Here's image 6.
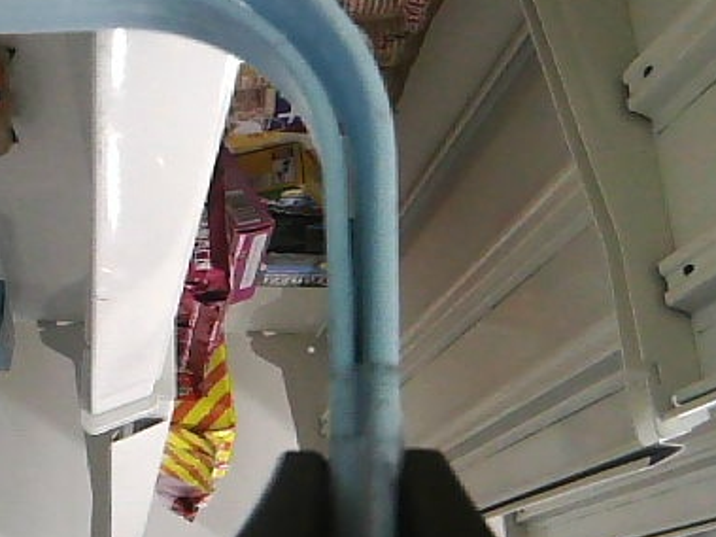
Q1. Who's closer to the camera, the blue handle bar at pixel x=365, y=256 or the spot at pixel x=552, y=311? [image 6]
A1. Looks like the blue handle bar at pixel x=365, y=256.

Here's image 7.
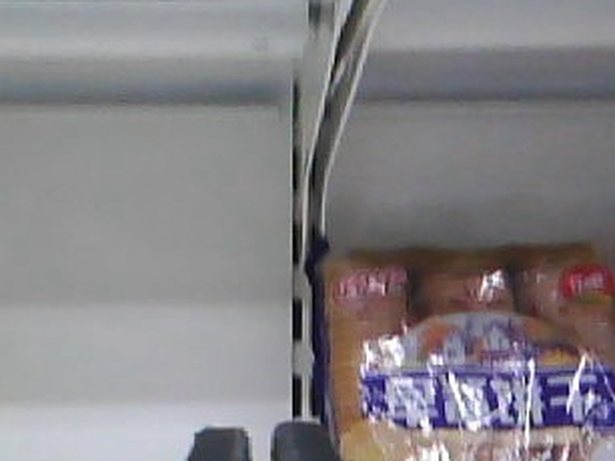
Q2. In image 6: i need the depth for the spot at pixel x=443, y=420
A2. About 859mm from the camera.

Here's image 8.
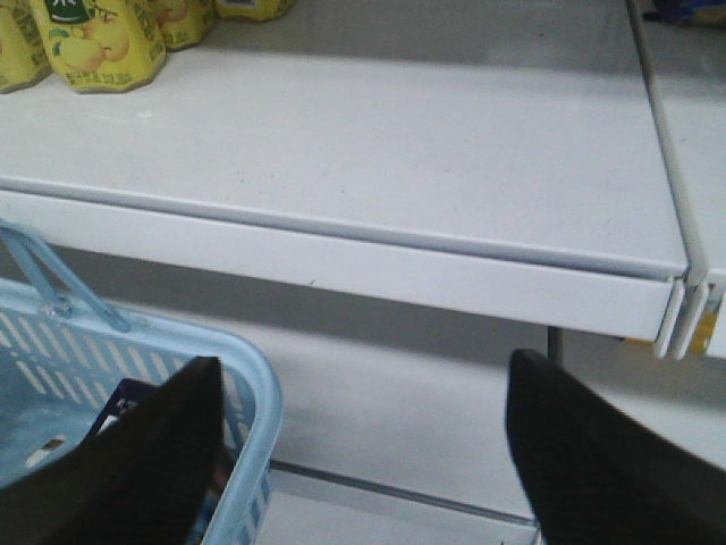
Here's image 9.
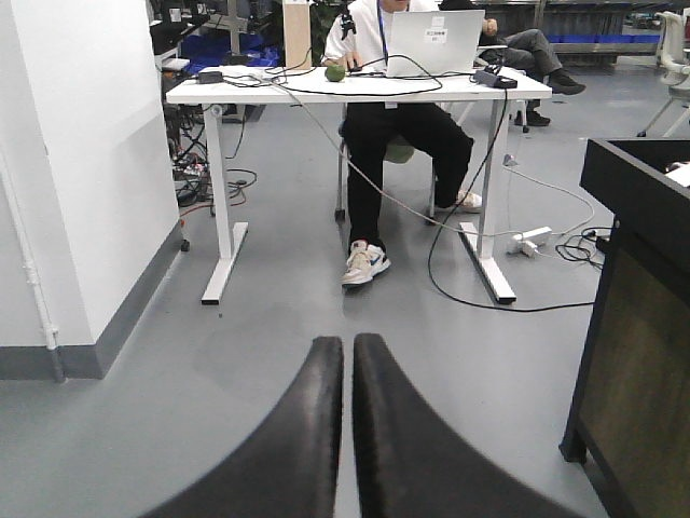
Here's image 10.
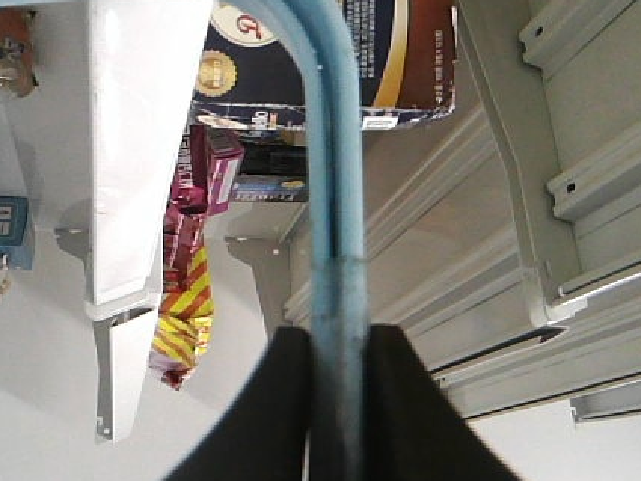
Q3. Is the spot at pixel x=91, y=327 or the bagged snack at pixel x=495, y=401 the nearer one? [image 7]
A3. The closer one is the bagged snack at pixel x=495, y=401.

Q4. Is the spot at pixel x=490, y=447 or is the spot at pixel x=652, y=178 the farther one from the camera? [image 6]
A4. The spot at pixel x=490, y=447 is further.

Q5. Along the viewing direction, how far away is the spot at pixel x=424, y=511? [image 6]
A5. Roughly 99mm.

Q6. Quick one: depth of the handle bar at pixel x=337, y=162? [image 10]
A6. Its depth is about 106mm.

